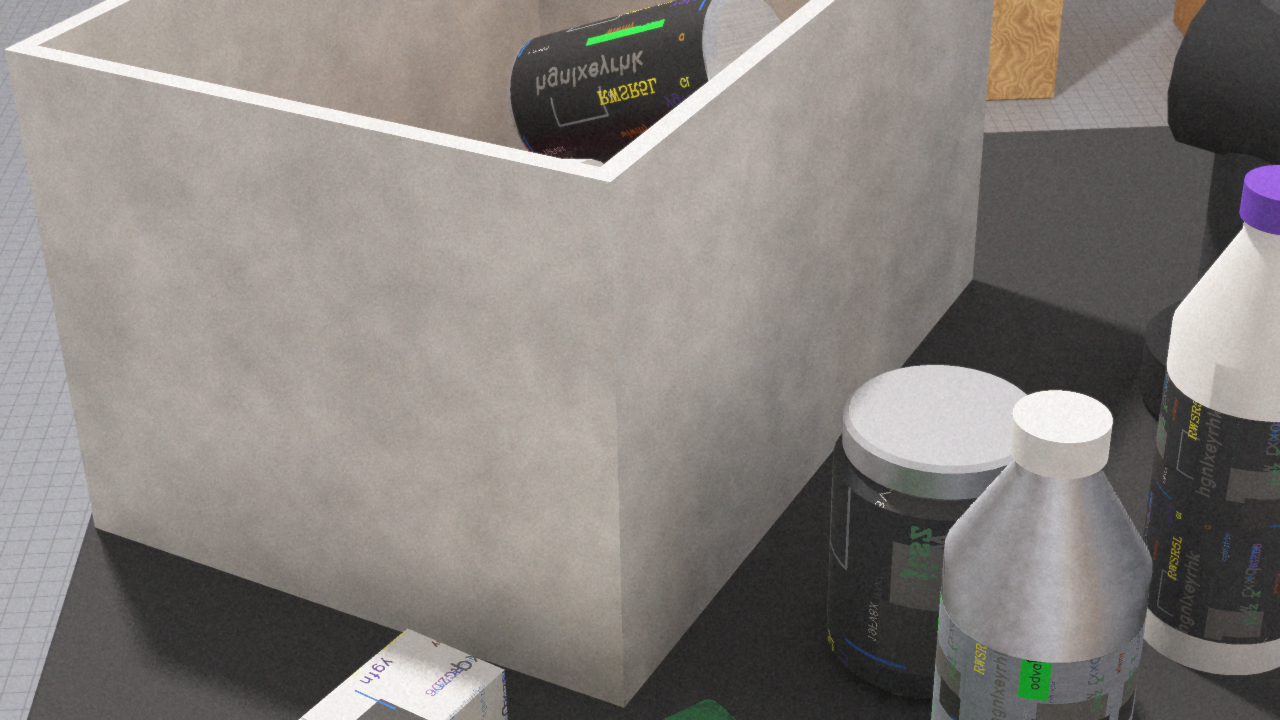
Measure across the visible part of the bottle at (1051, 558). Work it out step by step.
Real span ≈ 6.4 cm
Opposite edges: (944, 551), (1151, 566)
Span in pixels = √((1151 - 944)² + (566 - 551)²) = 208 px
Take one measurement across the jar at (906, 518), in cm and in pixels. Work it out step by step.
Real span ≈ 12.2 cm
Opposite edges: (866, 680), (945, 365)
Span in pixels = √((945 - 866)² + (680 - 365)²) = 325 px
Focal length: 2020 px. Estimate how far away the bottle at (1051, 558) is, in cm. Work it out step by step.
Distance = focal length × real span / span in pixels = 2020 × 6.4 / 208 = 62.2 cm
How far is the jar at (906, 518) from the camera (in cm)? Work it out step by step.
Distance = focal length × real span / span in pixels = 2020 × 12.2 / 325 = 75.8 cm
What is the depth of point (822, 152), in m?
0.816
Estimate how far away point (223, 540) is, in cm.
83.4
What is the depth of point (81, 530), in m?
2.449
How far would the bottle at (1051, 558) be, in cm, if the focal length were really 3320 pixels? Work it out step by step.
Distance = focal length × real span / span in pixels = 3320 × 6.4 / 208 = 102.2 cm
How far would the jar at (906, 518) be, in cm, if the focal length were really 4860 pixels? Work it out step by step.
Distance = focal length × real span / span in pixels = 4860 × 12.2 / 325 = 182.4 cm
